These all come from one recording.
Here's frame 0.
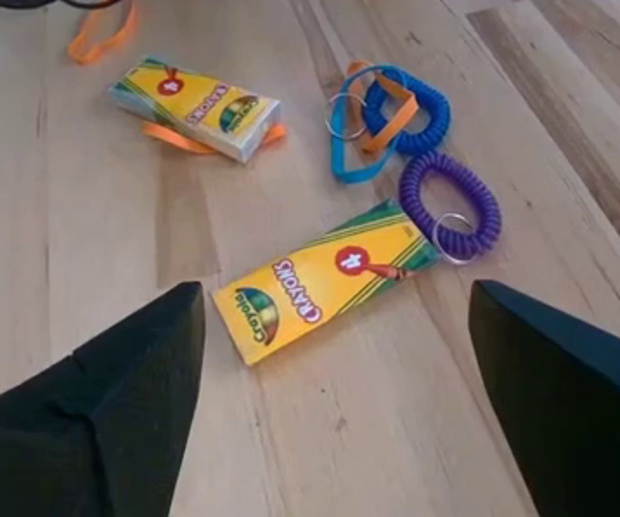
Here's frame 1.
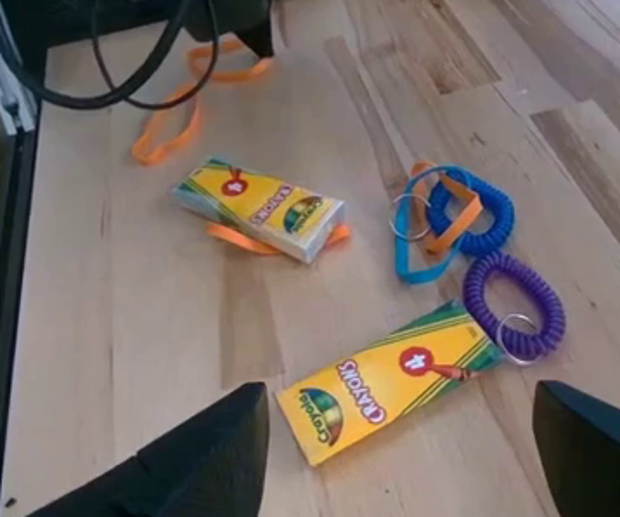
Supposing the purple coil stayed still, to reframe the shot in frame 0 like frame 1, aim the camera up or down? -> Up.
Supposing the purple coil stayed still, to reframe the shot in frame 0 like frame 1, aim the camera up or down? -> Up.
